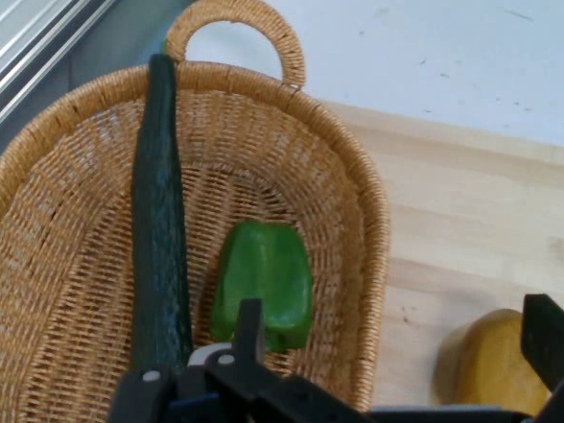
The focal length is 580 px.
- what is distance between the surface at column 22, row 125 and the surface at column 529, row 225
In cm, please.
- 51.8cm
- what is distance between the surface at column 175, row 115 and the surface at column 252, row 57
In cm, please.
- 16.8cm
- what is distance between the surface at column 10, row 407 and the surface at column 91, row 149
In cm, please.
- 18.7cm
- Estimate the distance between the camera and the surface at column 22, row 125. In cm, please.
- 63.4cm
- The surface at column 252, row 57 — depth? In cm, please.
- 54.7cm
